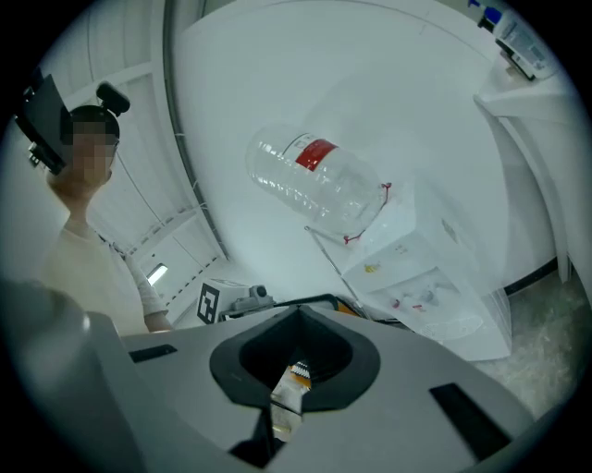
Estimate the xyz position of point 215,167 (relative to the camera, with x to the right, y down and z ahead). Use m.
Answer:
(-0.788, -0.664, 1.116)

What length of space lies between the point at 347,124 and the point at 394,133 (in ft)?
0.52

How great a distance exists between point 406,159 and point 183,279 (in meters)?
4.01

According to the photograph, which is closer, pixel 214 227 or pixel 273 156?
pixel 273 156

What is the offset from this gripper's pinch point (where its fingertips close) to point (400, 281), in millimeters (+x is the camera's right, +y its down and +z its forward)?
(250, 51, 177)

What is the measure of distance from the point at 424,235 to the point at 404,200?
0.407ft

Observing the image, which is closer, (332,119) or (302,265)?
(332,119)

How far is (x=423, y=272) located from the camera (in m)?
0.23

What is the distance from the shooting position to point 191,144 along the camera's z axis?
1.11m

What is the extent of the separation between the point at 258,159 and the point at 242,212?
104.6 centimetres

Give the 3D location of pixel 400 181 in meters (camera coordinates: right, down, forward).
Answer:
(0.343, -0.190, 0.387)

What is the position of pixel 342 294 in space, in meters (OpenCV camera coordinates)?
(0.380, 0.488, 1.129)

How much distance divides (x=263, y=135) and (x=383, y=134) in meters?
0.37

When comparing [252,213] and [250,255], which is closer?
[252,213]

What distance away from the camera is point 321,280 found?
1.21 metres

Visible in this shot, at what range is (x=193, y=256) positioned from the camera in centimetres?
260.1

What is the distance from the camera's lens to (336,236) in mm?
758

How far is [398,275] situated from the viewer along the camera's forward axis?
27.9 cm

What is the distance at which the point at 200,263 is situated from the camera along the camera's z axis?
2.94 meters

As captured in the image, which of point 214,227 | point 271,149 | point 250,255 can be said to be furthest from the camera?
point 214,227

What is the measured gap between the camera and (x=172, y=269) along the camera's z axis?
2.20 metres

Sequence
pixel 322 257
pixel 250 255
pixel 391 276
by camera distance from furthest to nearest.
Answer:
pixel 250 255 > pixel 322 257 > pixel 391 276

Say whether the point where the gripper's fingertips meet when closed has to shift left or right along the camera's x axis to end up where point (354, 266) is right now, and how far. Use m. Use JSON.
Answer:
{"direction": "right", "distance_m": 0.159}

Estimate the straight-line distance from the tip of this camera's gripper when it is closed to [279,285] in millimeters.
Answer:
2314

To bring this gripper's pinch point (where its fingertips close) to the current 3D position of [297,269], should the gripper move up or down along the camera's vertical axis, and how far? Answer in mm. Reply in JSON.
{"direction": "down", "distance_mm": 263}

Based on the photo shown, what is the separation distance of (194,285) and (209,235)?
169.2 cm

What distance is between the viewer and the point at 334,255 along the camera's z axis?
875mm
